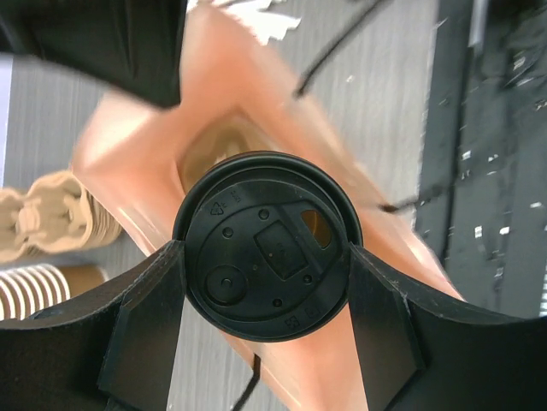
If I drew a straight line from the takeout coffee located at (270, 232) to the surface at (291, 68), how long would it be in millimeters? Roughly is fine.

382

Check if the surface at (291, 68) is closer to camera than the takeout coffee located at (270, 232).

no

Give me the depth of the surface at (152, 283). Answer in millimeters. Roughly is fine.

96

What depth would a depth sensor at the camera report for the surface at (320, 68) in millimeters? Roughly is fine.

451

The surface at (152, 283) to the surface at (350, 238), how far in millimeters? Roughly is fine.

83

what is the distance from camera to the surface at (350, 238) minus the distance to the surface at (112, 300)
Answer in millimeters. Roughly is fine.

64

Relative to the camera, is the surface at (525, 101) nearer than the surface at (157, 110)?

no

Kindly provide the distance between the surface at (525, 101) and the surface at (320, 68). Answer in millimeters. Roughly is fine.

246

